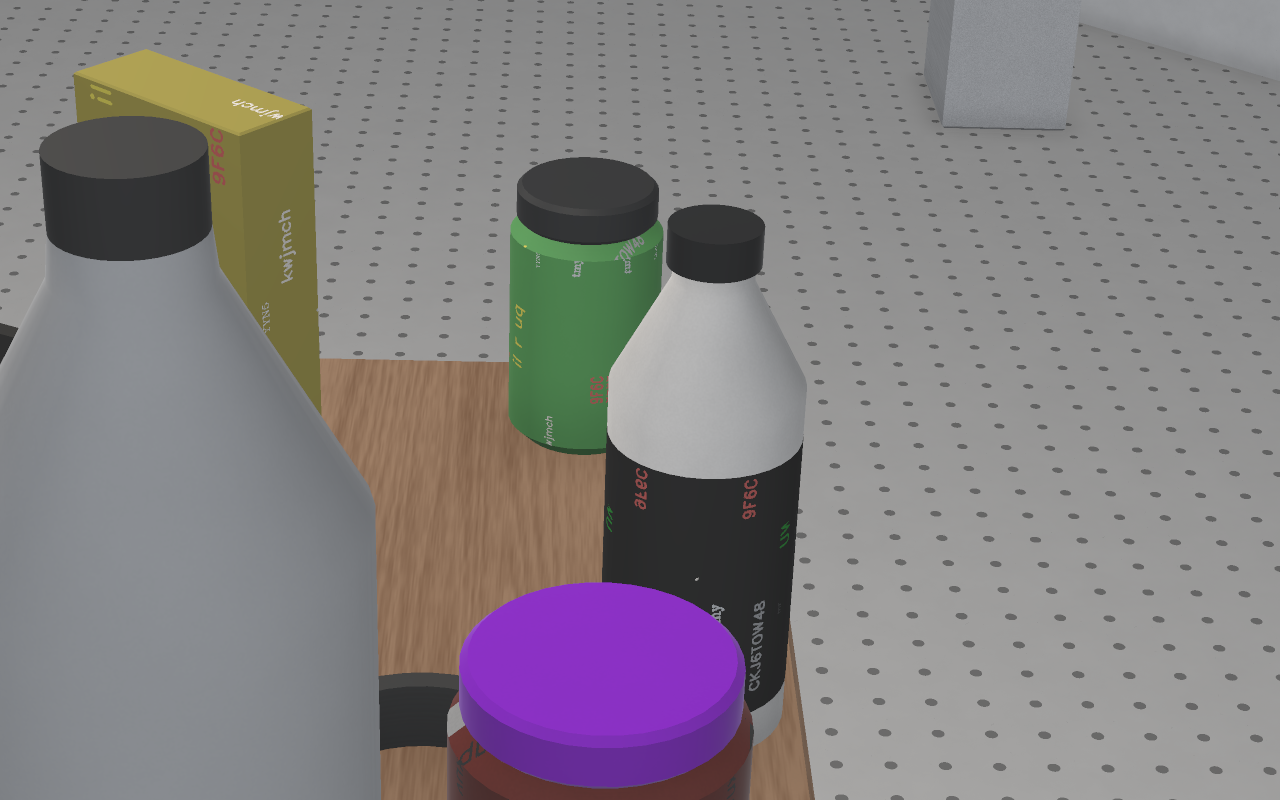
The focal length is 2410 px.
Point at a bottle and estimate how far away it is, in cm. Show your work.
Location: (710, 447)
Edges: (606, 466), (799, 479)
Span in the image = sqrt((799 - 606)^2 + (479 - 466)^2) = 193 px
Actual span ≈ 6.1 cm
Depth = focal length * actual span / span in the image = 2410 * 6.1 / 193 = 76.2 cm
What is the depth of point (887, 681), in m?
2.224
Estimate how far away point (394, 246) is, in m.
3.028
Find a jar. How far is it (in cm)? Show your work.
Location: (577, 293)
Edges: (584, 454), (587, 157)
Span in the image = sqrt((587 - 584)^2 + (454 - 157)^2) = 297 px
Actual span ≈ 11.8 cm
Depth = focal length * actual span / span in the image = 2410 * 11.8 / 297 = 95.8 cm
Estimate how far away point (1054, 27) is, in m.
3.376
